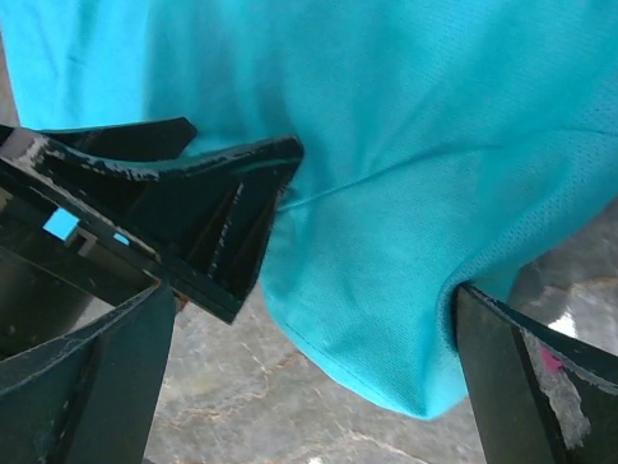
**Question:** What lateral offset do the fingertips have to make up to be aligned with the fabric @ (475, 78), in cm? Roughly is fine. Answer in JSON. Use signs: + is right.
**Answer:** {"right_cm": 6}

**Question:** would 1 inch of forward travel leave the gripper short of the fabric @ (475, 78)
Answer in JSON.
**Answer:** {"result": true}

